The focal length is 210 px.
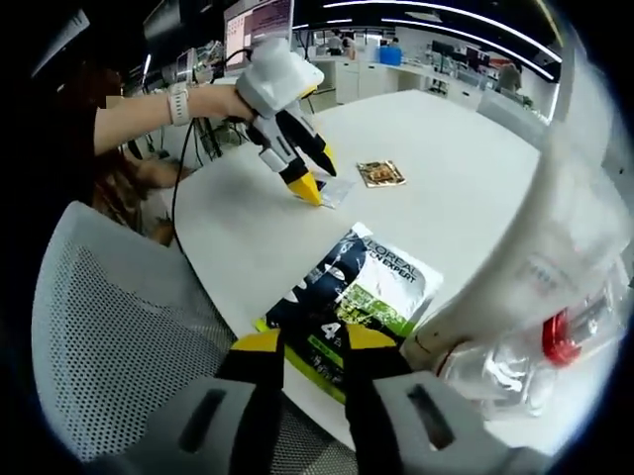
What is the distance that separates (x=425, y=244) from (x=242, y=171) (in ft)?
1.01

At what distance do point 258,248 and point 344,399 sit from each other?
179 millimetres

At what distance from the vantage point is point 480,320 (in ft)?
0.21

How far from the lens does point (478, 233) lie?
219mm

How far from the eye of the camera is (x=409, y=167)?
31.3cm

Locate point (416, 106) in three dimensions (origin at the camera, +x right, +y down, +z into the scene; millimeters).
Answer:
(351, -454, 557)

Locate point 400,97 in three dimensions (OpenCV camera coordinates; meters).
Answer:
(0.334, -0.546, 0.631)

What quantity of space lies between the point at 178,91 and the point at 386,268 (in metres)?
0.29

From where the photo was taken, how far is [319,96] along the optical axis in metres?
3.00

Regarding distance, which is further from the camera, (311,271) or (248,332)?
(311,271)

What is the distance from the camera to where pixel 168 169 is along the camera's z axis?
490 mm

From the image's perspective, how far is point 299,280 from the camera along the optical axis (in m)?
0.20

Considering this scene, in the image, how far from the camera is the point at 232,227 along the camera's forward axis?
0.26 metres

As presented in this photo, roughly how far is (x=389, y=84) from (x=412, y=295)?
2.79 metres

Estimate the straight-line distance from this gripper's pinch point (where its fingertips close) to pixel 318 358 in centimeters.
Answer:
5.4

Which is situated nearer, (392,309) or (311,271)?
(392,309)

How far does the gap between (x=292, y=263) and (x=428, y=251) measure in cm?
15.2

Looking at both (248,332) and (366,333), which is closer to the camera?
(366,333)

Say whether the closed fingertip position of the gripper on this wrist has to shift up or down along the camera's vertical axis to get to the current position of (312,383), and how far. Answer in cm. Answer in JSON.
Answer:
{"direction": "down", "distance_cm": 6.5}

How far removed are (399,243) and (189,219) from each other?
0.29 m

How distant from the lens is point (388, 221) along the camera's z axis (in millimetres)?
242

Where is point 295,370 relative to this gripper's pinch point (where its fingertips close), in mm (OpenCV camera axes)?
(-28, 57, 22)

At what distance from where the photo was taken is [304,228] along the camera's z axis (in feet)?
0.81

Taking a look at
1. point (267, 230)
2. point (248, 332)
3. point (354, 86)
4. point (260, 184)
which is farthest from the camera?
point (354, 86)

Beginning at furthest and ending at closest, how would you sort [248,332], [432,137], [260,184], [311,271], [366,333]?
[432,137] → [260,184] → [311,271] → [248,332] → [366,333]

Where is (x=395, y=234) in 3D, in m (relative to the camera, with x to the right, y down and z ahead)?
(0.093, -0.004, 0.230)

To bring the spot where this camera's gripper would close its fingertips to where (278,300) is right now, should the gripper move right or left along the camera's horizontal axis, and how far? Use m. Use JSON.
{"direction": "left", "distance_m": 0.046}
